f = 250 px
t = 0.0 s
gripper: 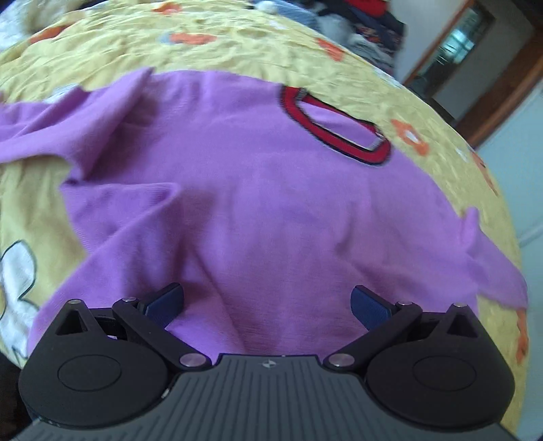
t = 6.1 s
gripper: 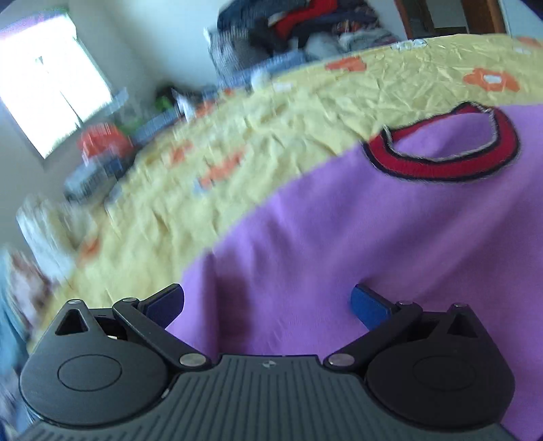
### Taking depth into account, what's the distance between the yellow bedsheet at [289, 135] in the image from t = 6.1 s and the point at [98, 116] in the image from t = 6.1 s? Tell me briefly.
236.9cm

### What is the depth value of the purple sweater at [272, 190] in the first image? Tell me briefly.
21.8cm or so.

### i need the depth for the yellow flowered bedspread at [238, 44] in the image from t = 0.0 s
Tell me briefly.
Roughly 34.8cm.

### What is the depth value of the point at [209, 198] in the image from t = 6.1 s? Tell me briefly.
30.0cm from the camera.

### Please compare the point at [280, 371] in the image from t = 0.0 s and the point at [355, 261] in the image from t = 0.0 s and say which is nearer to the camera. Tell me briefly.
The closer one is the point at [280, 371] in the image from t = 0.0 s.

